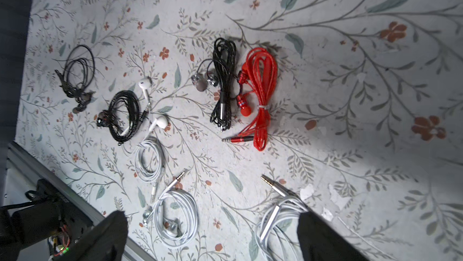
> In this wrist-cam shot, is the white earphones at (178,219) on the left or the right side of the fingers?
Left
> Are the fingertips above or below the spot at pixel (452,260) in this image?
Above
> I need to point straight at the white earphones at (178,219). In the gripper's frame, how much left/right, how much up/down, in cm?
5.1 centimetres left, 13.8 centimetres down
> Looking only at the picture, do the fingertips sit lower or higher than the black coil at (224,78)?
Lower
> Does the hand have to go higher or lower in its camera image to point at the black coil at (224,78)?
Up
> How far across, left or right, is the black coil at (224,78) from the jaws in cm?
0.9 centimetres right
